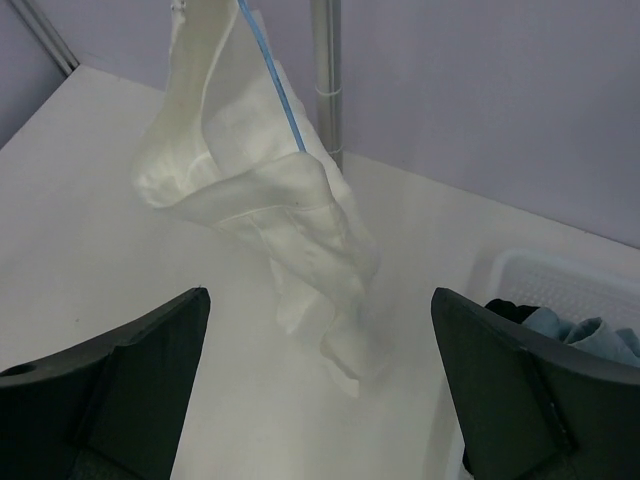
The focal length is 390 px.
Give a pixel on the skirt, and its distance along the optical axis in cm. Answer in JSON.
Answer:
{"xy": [505, 305], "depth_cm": 43.0}

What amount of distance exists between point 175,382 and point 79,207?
644 mm

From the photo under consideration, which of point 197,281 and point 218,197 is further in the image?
point 197,281

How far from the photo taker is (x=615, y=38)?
374mm

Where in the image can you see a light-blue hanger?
(277, 85)

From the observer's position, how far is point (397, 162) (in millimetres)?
664

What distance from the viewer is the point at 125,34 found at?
0.651 m

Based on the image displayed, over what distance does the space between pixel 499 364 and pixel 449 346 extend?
0.124 ft

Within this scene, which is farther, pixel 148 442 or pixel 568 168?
pixel 568 168

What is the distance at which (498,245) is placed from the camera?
0.616m

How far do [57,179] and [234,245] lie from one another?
0.341 metres

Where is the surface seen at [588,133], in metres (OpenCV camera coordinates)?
(0.323, -0.135, 0.473)

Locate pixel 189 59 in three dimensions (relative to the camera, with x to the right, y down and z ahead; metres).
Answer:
(-0.082, -0.113, 0.237)

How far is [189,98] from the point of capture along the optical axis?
0.838 feet

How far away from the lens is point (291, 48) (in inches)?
21.12

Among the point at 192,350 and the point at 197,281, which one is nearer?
the point at 192,350

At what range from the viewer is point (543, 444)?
7.6 cm

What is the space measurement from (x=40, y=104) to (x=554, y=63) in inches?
34.52

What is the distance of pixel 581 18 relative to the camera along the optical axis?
36.9 cm
